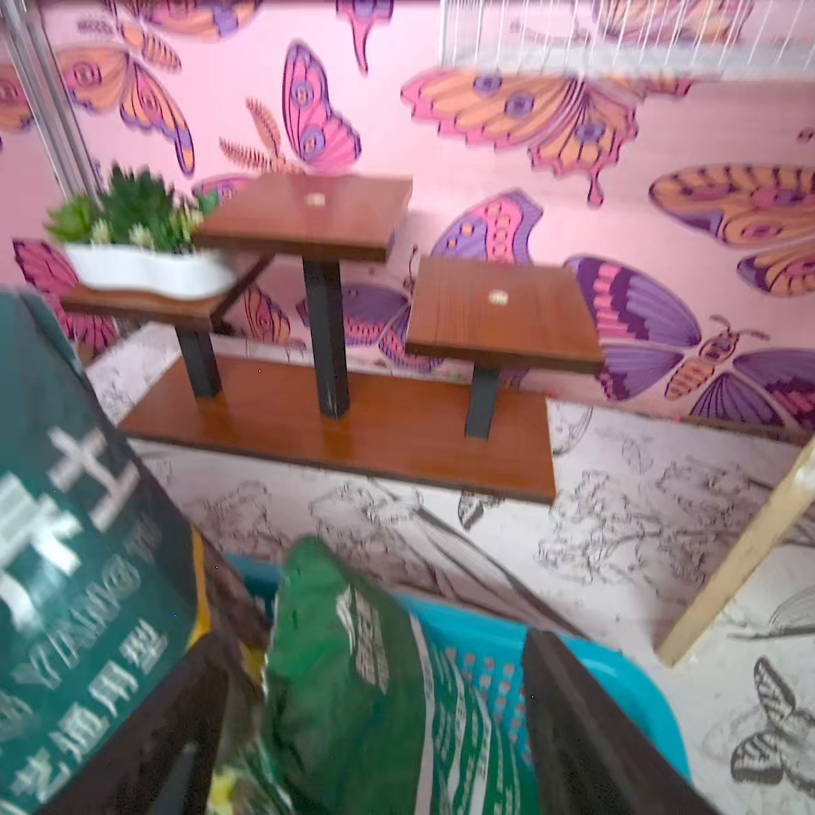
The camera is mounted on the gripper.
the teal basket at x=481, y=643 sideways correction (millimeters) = 55 right
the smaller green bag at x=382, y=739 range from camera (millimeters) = 166
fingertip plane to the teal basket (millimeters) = 105
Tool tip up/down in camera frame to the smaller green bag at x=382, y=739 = down
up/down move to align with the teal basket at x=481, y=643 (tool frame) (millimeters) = 132 down
